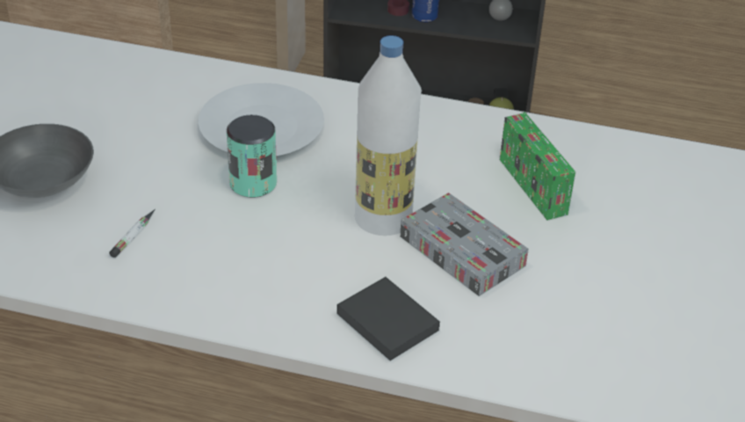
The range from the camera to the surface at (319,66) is 3.29 meters.
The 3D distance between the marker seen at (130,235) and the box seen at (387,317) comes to 0.41 meters.
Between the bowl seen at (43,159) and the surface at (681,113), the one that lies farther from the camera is the surface at (681,113).
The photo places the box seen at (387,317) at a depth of 1.62 meters.
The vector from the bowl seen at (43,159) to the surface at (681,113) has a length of 1.87 meters.
